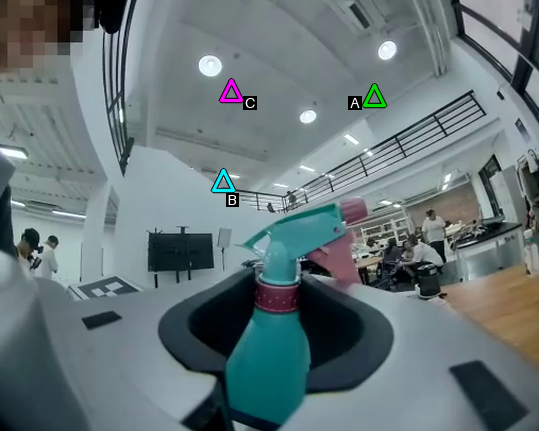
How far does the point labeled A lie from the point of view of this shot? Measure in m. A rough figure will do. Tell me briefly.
Approximately 3.4 meters.
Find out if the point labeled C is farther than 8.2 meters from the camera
No.
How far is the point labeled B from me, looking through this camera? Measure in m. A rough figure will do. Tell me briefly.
I'd say 7.3 meters.
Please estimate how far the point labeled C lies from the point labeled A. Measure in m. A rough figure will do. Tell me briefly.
It's about 4.2 meters.
